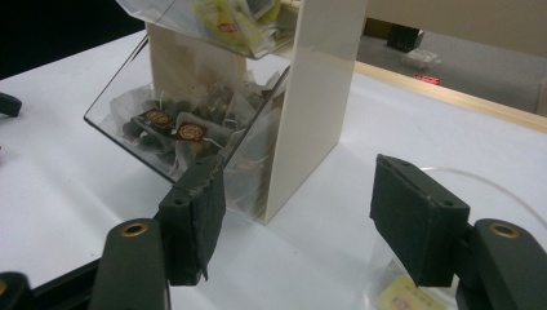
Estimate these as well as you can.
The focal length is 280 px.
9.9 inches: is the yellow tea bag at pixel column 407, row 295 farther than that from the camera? nope
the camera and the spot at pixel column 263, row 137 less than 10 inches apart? yep
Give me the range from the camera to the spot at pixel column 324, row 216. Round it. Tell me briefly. The spot at pixel column 324, row 216 sits 9 inches from the camera.
